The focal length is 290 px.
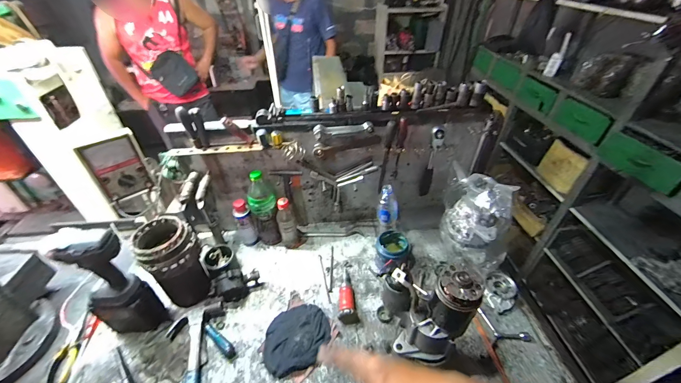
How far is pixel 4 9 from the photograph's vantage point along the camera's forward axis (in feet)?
3.316

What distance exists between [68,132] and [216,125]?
2.364 ft

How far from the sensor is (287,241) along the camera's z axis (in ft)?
3.030

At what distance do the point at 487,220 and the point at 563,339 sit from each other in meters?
1.222

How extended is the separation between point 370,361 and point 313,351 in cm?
34.5

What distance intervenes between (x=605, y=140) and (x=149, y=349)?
5.719 feet

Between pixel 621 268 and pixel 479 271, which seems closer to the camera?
pixel 479 271

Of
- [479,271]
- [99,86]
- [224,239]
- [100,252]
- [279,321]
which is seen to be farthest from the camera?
[99,86]

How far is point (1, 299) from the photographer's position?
0.691 m

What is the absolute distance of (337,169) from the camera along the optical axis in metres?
0.862

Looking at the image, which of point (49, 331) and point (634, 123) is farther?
point (634, 123)

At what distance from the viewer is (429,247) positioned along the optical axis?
953 mm

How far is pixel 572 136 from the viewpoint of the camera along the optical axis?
1377 millimetres

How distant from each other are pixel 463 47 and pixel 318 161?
7.045ft

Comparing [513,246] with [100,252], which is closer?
[100,252]

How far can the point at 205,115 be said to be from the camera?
208.4cm

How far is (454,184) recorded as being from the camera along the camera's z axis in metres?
0.908

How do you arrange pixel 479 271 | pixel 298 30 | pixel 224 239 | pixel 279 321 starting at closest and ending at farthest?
pixel 279 321, pixel 479 271, pixel 224 239, pixel 298 30

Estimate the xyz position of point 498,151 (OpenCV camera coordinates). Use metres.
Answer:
(1.068, -0.271, 1.963)

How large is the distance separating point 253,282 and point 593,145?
1.500 m

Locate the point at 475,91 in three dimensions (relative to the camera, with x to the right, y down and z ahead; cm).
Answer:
(36.1, -26.8, 77.9)

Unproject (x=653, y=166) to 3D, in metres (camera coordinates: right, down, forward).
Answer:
(1.048, -0.085, 0.974)

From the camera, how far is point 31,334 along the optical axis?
74.3 centimetres
